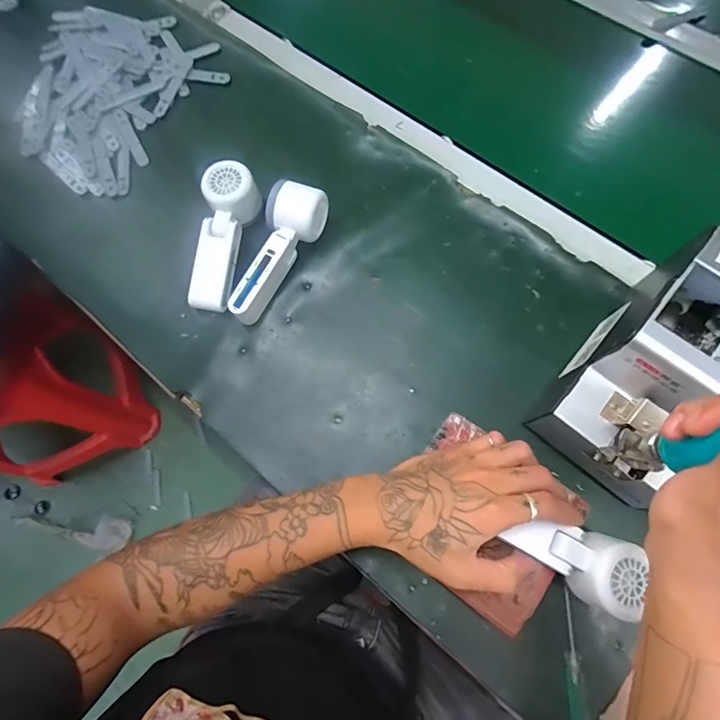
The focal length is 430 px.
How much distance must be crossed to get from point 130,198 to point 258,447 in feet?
1.282

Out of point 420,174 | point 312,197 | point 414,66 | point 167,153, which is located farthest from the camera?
point 414,66

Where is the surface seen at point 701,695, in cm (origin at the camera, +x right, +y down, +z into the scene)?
(19.5, 19.2, 24.5)

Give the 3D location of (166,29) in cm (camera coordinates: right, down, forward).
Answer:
(-28.1, -47.9, 62.2)

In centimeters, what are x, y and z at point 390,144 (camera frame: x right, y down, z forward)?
(3.8, -26.8, 53.4)

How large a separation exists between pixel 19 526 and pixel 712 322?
1.557m

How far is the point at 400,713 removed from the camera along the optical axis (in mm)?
441

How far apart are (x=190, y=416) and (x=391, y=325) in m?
0.837

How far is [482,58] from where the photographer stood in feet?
2.709

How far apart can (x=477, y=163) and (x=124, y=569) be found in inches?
22.24

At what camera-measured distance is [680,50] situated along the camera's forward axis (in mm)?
580

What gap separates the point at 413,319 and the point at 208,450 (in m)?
0.887

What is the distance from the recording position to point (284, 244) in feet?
1.502

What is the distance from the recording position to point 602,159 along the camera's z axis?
0.877 meters

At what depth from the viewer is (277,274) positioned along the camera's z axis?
46.3cm

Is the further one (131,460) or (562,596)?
(131,460)

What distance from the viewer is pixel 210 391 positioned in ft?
1.496

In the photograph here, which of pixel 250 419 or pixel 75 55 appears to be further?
pixel 75 55

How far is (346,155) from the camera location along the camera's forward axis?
1.748 ft

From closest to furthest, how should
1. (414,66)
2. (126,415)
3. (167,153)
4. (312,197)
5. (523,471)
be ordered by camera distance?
(523,471) → (312,197) → (167,153) → (414,66) → (126,415)

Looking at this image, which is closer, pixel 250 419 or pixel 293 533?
pixel 293 533

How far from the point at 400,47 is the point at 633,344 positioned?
74.4cm

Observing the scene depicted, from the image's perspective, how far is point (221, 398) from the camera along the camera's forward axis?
0.447 metres
